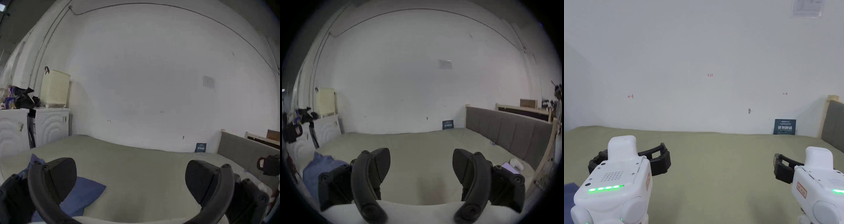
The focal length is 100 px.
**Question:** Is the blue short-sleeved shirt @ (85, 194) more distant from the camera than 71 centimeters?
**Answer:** No.

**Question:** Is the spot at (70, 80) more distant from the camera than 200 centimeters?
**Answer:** No.

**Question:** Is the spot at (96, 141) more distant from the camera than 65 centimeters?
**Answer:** Yes.

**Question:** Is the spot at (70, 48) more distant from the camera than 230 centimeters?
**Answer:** No.

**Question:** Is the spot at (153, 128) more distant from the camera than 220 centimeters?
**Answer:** No.

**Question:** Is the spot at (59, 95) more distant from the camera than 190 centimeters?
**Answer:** No.

